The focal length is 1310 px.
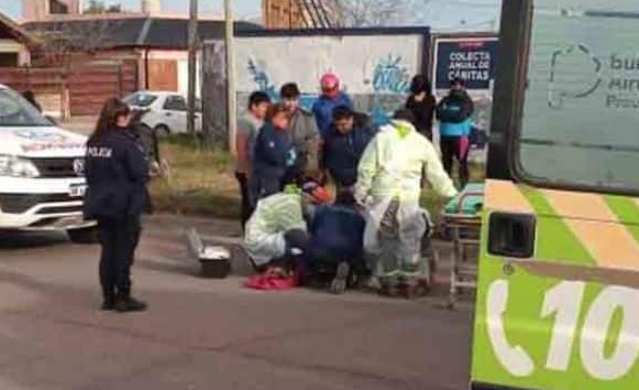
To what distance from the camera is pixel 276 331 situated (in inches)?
371

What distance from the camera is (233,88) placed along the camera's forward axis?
22.6m

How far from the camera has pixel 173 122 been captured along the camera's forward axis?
32394 millimetres

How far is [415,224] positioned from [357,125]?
1.88 m

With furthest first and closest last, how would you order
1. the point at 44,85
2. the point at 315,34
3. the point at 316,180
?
1. the point at 44,85
2. the point at 315,34
3. the point at 316,180

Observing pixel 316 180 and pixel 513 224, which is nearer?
pixel 513 224

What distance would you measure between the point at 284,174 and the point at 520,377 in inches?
320

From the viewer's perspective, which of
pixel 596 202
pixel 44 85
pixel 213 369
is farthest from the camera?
pixel 44 85

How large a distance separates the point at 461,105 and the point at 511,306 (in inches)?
493

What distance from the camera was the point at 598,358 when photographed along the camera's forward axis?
15.0 ft

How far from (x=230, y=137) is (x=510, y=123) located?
780 inches

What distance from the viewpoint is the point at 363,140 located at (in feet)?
40.3

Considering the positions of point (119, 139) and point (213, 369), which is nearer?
point (213, 369)

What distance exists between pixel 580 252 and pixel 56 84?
40041 millimetres

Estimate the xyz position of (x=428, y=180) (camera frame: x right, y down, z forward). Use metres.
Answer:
(0.87, -0.12, 10.50)

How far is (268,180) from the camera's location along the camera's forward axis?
12592 millimetres

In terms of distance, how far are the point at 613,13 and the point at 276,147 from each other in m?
8.18

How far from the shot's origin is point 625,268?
4497mm

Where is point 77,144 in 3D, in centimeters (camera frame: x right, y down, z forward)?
(-248, -51, 1336)

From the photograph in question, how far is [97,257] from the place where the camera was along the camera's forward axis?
13.2m

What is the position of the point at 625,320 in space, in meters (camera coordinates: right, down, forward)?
(1.06, 0.43, 4.52)

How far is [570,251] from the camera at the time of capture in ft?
14.9

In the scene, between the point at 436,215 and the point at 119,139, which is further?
the point at 436,215
